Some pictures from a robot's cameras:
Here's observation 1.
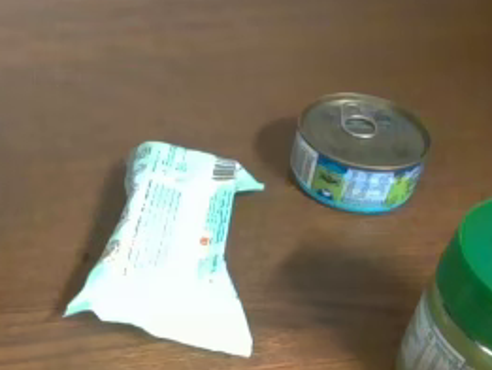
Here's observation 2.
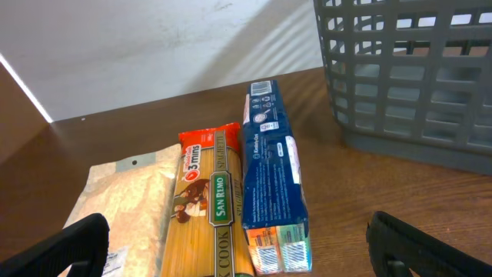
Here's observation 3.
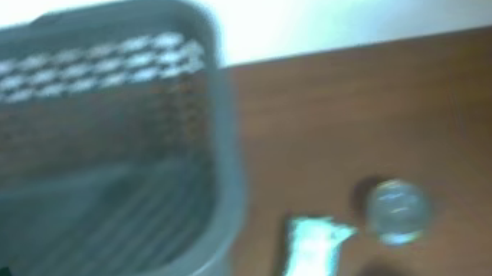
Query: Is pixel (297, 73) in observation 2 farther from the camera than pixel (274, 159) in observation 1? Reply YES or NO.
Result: YES
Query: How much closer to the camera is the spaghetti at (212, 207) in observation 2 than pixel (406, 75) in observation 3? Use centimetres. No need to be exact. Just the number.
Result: 48
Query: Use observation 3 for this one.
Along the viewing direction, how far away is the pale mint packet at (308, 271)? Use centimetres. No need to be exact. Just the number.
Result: 55
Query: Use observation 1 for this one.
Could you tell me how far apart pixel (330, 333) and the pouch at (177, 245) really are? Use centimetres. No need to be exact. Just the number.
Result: 8
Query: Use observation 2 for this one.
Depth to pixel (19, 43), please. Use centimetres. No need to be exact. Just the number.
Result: 55
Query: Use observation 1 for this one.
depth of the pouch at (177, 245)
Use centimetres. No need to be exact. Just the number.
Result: 28
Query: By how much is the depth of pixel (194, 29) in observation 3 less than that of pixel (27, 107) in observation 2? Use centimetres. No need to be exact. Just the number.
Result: 15
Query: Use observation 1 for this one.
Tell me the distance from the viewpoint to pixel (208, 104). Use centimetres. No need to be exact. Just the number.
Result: 44
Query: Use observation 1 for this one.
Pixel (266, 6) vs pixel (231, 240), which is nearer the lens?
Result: pixel (231, 240)
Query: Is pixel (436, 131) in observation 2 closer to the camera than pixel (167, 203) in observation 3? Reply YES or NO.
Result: YES
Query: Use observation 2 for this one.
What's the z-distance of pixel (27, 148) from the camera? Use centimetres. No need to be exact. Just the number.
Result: 56
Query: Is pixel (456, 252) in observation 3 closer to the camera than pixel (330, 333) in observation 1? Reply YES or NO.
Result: NO
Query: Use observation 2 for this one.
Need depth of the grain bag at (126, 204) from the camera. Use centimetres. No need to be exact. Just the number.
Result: 32
